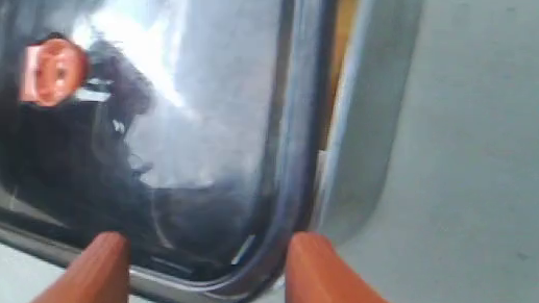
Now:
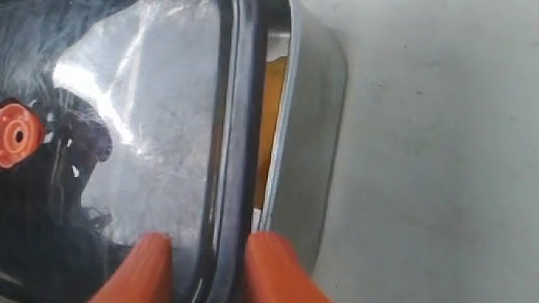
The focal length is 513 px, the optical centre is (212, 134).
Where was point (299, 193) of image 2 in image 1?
[370, 120]
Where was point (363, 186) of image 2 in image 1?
[438, 117]
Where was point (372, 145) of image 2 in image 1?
[450, 71]
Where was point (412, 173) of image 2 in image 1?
[497, 99]
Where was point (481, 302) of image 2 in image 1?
out of view
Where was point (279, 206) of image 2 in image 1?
[351, 131]
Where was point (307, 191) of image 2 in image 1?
[377, 119]
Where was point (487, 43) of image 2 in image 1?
out of view
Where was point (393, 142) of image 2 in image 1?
[475, 66]
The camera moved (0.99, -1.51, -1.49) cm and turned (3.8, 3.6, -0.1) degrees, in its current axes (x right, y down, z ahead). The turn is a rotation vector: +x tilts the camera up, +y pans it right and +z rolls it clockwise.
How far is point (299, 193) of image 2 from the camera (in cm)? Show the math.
In image 1: (370, 120)
Lens distortion: small
Corrected for the turn = (370, 120) rotated by (-3.8, -3.6, 0.1) degrees = (335, 154)
Shift in y = 154 − 193 = -39 px
Pixels from centre = 154 − 134 = 20 px
Depth = (focal length × move down − pixels from centre × move ahead) ÷ shift = (513 × (-1.51) − 20 × (-1.49)) ÷ (-39) = (-774.63 − (-29.8)) ÷ (-39) = -744.83 ÷ (-39) = 19.1 cm
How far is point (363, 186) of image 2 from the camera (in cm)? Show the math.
In image 1: (438, 117)
Lens distortion: small
Corrected for the turn = (438, 117) rotated by (-3.8, -3.6, 0.1) degrees = (400, 151)
Shift in x = 400 − 363 = 37 px
Pixels from centre = 400 − 212 = 188 px
Depth = (focal length × move right − pixels from centre × move ahead) ÷ shift = (513 × 0.99 − 188 × (-1.49)) ÷ 37 = (507.87 − (-280.12)) ÷ 37 = 787.99 ÷ 37 = 21.3 cm
